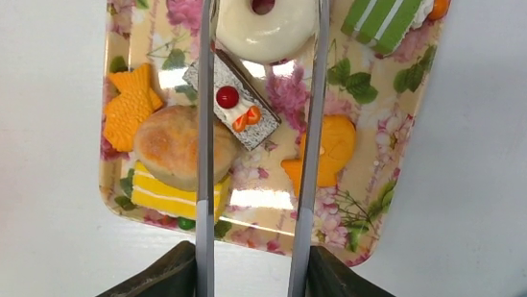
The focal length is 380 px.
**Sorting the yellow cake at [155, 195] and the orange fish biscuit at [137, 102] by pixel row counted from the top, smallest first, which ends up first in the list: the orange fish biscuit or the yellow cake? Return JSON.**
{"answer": "the orange fish biscuit"}

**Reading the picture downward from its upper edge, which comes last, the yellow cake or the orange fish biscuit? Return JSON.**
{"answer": "the yellow cake"}

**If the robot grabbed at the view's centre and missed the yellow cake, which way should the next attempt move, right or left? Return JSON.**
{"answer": "left"}

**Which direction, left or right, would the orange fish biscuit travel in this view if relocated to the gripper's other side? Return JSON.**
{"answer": "right"}

